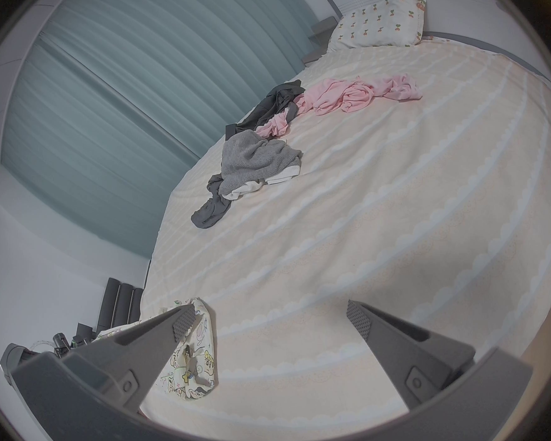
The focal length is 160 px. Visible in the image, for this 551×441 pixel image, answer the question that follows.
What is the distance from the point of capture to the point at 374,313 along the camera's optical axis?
64 mm

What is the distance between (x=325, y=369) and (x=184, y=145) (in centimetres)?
165.6

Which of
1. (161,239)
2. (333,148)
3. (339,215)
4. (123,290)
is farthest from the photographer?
(123,290)

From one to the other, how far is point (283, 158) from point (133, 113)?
152.6 cm

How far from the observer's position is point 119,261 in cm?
149.9

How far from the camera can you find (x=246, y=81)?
3.582 ft

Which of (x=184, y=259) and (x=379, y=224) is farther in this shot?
(x=184, y=259)

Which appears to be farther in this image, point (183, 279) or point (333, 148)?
point (183, 279)

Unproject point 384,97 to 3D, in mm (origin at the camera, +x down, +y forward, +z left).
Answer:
(-307, 302, -276)

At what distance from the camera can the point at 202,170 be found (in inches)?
34.55

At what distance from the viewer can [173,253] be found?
0.555 metres

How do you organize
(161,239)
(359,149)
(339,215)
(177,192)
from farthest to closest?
(177,192) → (161,239) → (359,149) → (339,215)

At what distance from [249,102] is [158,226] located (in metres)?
1.715

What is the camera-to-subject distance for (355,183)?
0.804ft

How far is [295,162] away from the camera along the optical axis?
13.68 inches

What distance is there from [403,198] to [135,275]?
257.4cm

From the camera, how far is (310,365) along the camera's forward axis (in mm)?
151

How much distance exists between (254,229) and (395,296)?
273 millimetres

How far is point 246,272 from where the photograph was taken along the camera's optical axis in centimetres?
29.2

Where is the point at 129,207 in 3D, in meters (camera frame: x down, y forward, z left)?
(-0.159, 1.406, 1.628)

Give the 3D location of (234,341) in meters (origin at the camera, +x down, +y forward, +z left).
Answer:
(0.201, 0.225, 0.066)

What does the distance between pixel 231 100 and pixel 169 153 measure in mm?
732
